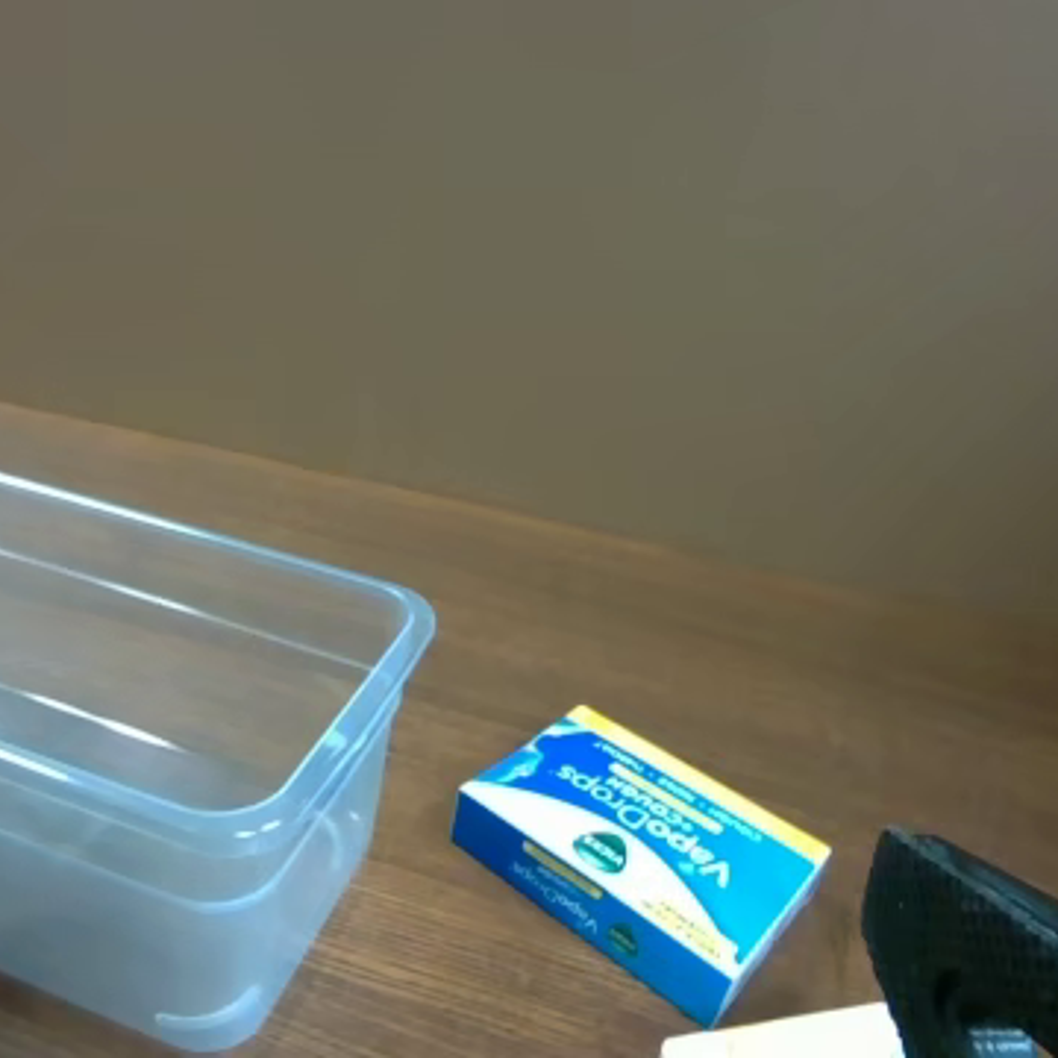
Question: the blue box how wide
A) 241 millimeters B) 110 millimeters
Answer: B

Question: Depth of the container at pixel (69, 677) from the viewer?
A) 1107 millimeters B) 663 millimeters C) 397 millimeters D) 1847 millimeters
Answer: C

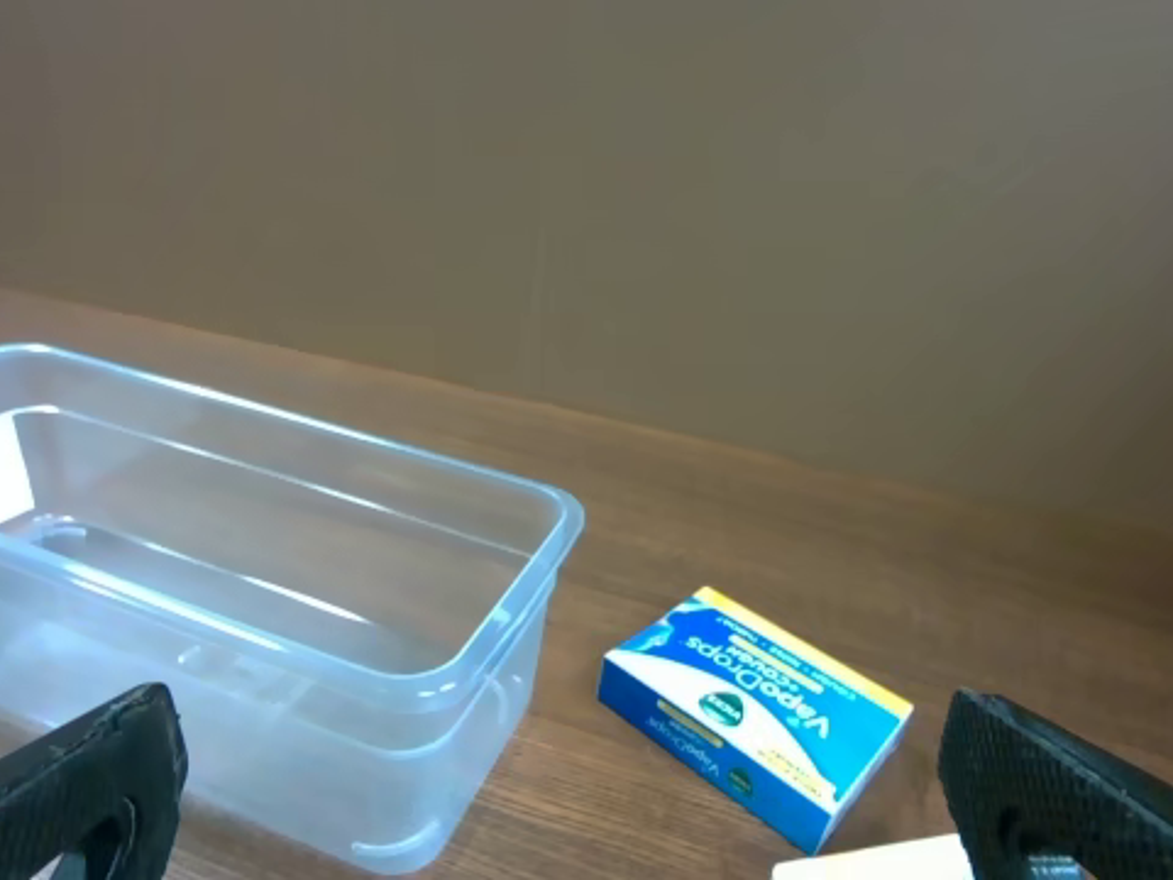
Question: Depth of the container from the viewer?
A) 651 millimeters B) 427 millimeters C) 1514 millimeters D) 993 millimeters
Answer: B

